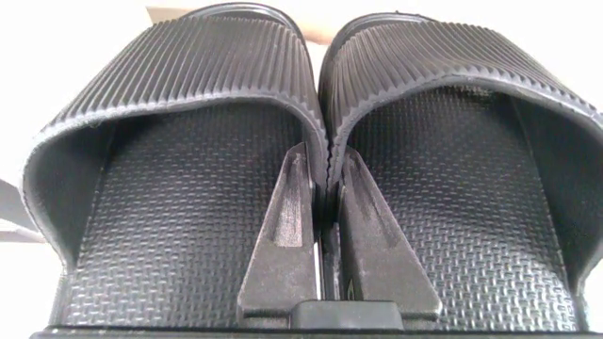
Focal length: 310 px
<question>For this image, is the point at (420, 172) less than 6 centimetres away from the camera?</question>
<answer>no</answer>
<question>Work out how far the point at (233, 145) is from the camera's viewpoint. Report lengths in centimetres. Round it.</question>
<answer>16 centimetres</answer>
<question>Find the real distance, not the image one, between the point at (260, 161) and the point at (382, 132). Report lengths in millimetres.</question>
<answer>65 millimetres</answer>
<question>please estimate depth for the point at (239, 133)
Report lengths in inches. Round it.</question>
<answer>6 inches</answer>
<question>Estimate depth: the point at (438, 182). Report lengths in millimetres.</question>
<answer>153 millimetres</answer>
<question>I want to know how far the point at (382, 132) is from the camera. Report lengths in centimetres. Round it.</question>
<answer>16 centimetres</answer>
